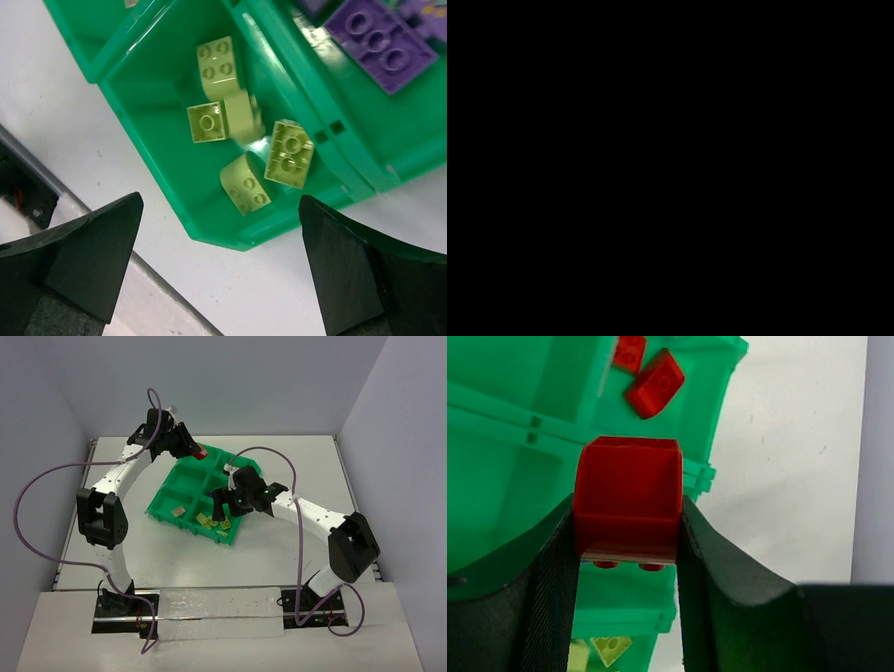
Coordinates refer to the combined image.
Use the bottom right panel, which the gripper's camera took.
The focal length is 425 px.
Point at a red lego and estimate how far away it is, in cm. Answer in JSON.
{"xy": [627, 496], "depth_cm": 12.4}
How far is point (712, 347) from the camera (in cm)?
36.1
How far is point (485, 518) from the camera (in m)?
0.308
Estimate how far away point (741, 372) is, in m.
0.472
